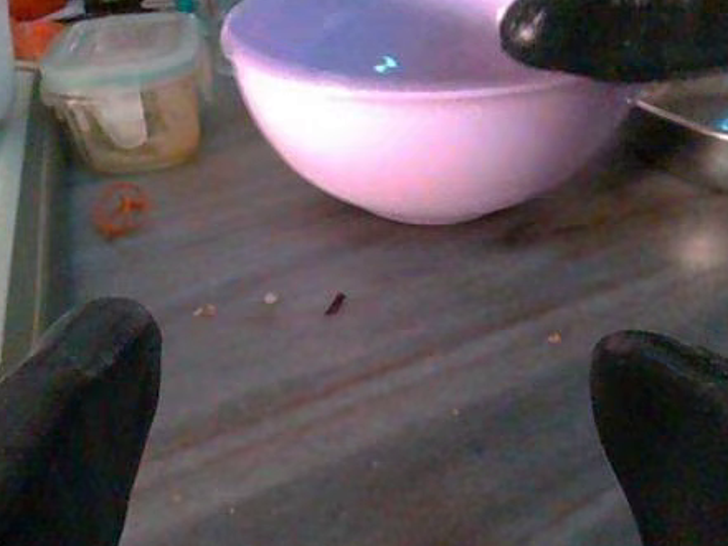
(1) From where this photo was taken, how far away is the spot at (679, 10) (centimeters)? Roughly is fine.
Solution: About 14 centimeters from the camera.
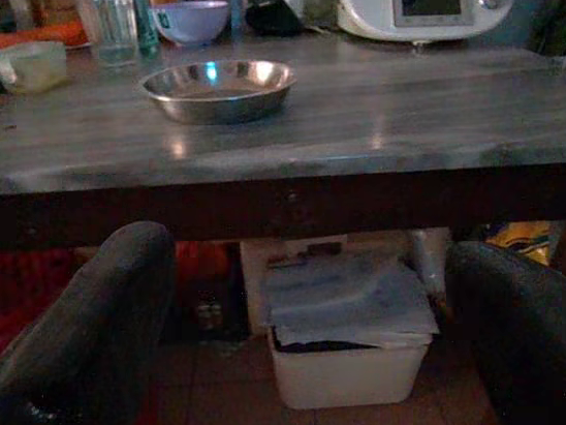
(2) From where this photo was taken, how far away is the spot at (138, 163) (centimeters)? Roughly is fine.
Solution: About 33 centimeters from the camera.
